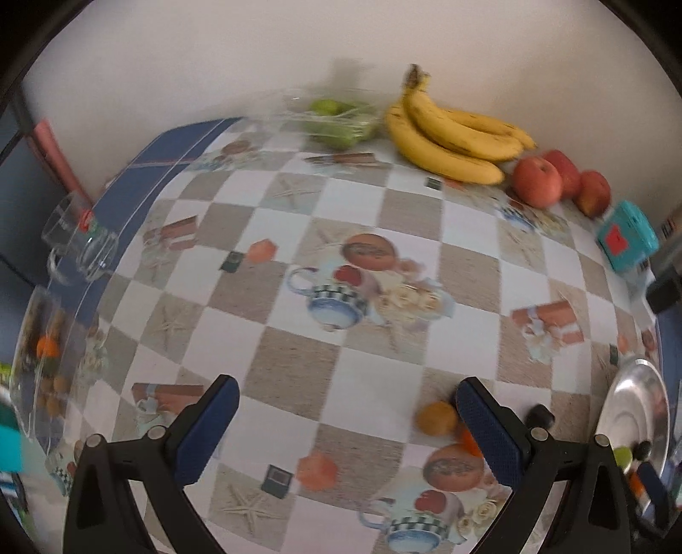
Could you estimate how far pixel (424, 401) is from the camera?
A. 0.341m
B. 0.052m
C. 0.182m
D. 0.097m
C
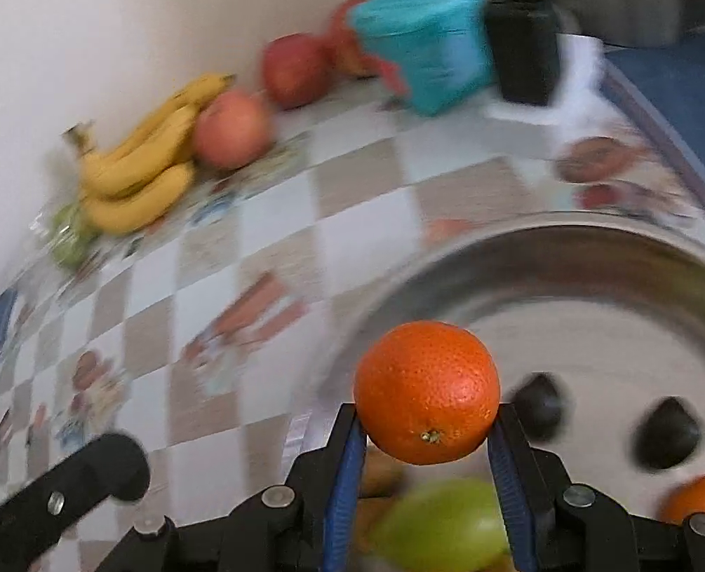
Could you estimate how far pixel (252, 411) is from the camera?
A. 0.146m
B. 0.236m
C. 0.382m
B
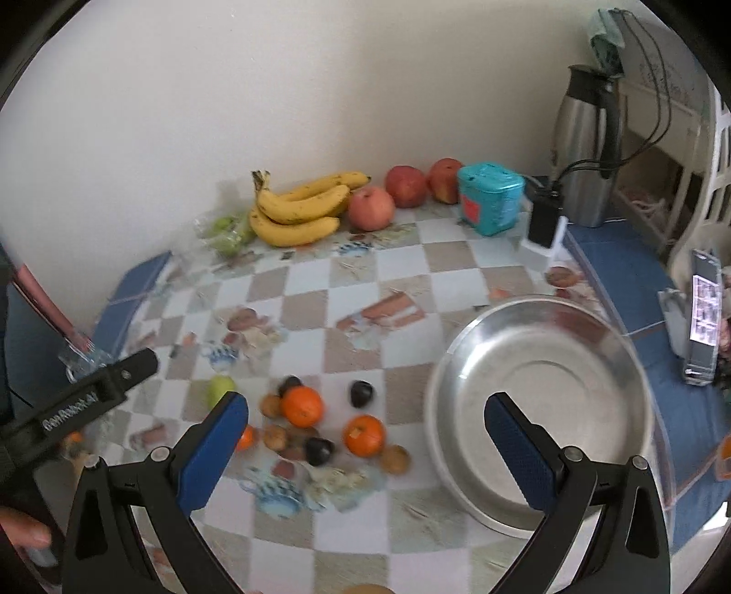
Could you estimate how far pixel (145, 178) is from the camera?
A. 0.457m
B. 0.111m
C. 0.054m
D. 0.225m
A
